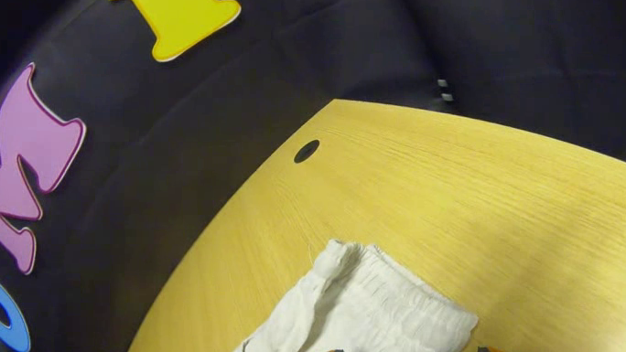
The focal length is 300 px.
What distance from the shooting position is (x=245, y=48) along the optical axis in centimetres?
44.9

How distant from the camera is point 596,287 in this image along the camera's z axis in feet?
0.299

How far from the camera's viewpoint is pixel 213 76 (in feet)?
1.464

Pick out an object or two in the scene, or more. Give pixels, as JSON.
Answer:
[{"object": "gathered elastic waist", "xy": [404, 295]}, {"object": "yellow wooden table", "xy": [567, 205]}]

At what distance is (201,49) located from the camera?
1.376 ft

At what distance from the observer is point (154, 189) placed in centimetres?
45.9
